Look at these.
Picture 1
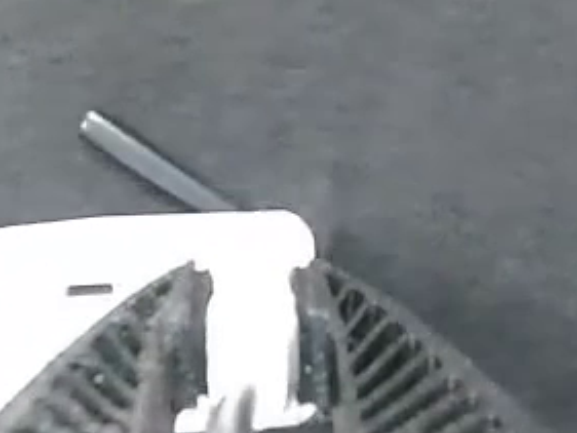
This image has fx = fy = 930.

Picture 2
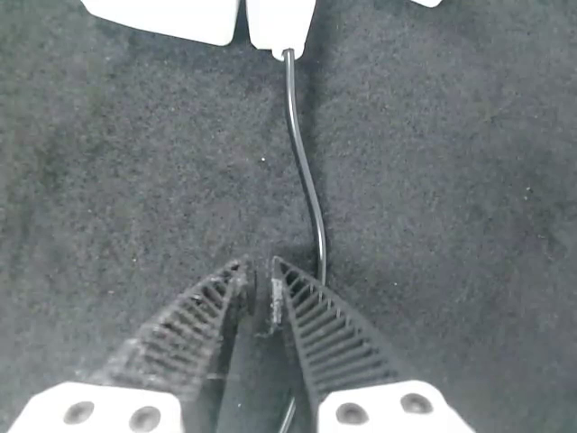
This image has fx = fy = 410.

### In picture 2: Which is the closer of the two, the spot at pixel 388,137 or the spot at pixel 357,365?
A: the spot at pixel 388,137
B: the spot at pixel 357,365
B

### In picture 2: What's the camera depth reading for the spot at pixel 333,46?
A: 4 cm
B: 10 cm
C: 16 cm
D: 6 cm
C

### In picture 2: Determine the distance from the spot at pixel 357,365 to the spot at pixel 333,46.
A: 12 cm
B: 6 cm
A

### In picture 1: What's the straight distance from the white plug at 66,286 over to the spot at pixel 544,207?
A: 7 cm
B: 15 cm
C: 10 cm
A

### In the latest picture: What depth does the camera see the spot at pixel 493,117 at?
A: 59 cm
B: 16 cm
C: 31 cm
B

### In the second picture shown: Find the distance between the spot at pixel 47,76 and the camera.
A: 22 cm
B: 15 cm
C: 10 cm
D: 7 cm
B

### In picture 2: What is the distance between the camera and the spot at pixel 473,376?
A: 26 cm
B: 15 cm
B

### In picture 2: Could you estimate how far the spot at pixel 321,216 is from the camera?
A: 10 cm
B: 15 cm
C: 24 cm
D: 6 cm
B

